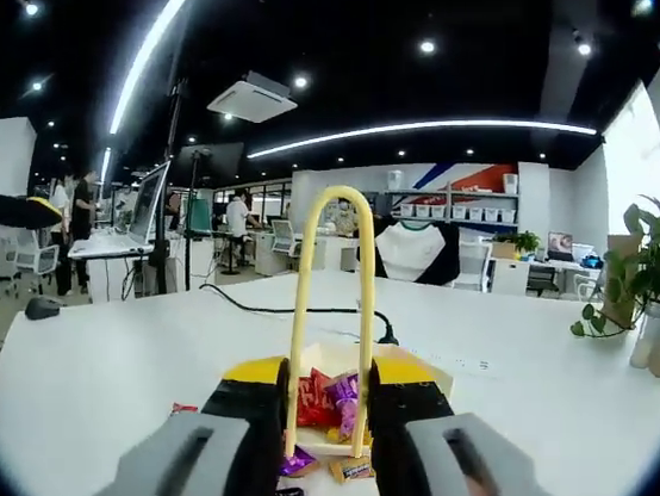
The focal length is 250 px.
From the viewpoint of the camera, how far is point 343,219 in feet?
14.83

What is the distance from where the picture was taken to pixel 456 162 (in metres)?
4.51

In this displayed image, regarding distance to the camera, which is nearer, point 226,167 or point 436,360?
point 436,360

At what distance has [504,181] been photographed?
143.37 inches

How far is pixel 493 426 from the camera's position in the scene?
17.1cm

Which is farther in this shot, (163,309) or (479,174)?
(479,174)

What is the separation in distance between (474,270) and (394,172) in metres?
3.46

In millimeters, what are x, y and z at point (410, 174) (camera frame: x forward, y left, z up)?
(5115, -1757, 1598)

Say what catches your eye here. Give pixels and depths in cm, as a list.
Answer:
- tray (443, 379): 24.1 cm

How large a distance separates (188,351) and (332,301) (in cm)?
41.4

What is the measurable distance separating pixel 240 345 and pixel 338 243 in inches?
131.00

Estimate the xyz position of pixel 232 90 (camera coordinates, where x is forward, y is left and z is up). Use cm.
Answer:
(235.6, 113.9, 185.2)

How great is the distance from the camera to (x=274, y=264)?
13.487 feet

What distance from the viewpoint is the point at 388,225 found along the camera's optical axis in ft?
3.72

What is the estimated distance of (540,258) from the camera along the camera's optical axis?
200.6cm

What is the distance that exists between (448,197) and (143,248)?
4.71 meters

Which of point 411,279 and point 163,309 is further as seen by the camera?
point 411,279

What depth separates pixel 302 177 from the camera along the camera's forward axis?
19.353ft
